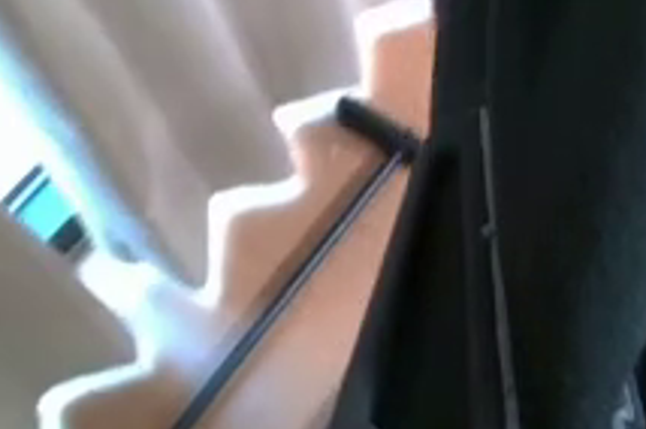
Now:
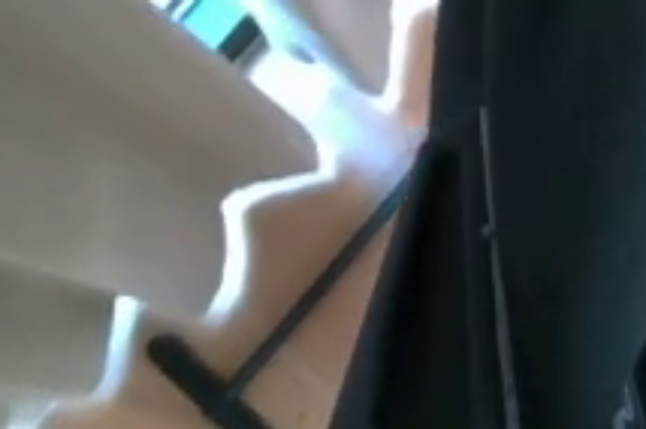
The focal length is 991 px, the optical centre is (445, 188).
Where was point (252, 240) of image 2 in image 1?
out of view
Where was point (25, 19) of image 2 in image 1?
out of view
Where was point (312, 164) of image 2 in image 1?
[131, 356]
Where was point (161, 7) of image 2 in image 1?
out of view
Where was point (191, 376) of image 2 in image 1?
out of view
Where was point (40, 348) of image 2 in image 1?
out of view
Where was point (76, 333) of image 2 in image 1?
out of view
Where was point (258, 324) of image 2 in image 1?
out of view
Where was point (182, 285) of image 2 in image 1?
out of view
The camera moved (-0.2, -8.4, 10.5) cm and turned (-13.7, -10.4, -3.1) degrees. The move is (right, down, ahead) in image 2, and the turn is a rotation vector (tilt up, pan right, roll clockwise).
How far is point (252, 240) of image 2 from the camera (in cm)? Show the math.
Match in image 1: out of view, so can't triangulate
Depth by eye ≈ 128.8 cm
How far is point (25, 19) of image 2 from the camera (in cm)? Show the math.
Match in image 1: out of view, so can't triangulate
Depth by eye ≈ 74.0 cm
